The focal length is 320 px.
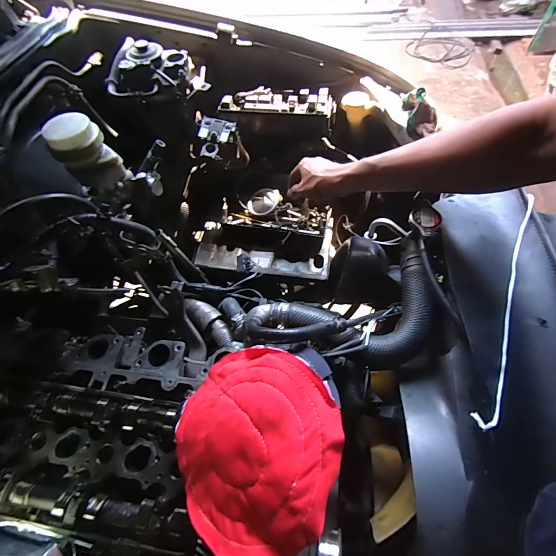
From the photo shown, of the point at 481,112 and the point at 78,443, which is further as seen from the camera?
the point at 481,112

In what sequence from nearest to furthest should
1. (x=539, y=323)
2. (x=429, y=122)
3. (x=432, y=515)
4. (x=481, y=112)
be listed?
(x=432, y=515), (x=539, y=323), (x=429, y=122), (x=481, y=112)

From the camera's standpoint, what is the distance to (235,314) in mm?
504

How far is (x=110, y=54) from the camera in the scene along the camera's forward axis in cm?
64.0

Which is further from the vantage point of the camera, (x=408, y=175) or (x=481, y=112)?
(x=481, y=112)

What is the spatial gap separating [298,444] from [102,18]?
2.623 ft

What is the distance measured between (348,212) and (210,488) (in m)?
0.573

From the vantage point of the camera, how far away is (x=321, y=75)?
65.0 cm

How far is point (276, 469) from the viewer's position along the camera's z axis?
0.948 feet

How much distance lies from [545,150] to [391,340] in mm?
260

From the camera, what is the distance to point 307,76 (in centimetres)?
65.5

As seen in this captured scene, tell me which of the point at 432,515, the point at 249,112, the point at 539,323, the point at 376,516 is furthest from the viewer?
the point at 249,112

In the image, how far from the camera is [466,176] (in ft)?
1.296

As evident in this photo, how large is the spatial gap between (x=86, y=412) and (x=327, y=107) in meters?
0.649

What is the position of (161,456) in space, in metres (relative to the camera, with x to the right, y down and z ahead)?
(-0.146, 0.223, 0.403)

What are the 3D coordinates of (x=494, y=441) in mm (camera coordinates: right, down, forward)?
(219, 166, 328)

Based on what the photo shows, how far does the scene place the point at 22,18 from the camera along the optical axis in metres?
0.619

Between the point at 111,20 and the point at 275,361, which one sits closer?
the point at 275,361

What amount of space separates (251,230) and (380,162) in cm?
30.1

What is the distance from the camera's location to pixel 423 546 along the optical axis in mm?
289

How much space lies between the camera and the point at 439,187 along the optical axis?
431 mm

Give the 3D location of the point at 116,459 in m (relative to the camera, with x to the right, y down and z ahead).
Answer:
(-0.204, 0.229, 0.408)

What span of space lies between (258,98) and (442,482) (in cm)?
67.5
